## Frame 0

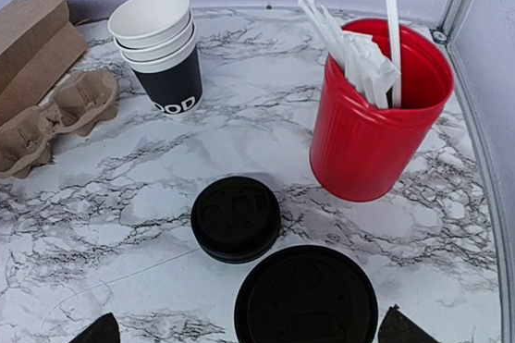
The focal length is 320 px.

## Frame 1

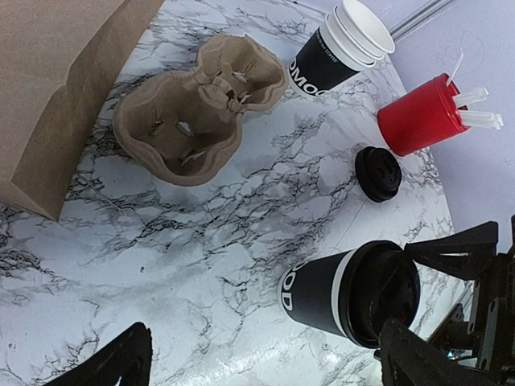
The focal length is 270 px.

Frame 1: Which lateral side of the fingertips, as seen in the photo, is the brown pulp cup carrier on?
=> left
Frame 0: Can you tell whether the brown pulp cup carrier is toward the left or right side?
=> left
